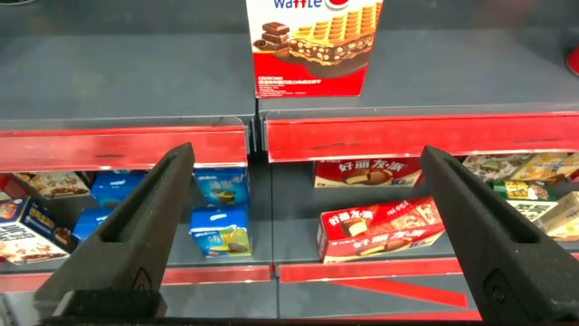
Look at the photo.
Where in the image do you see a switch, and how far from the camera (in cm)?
There isn't a switch in this view.

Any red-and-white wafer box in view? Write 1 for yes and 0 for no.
1

